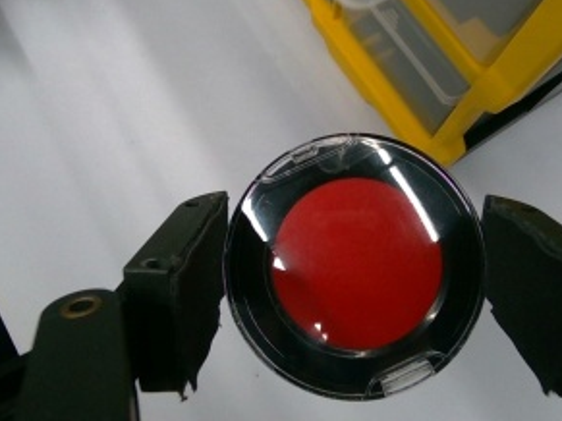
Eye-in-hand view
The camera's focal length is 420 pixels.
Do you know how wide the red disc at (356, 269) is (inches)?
1.3 in
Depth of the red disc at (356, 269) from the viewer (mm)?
82 mm
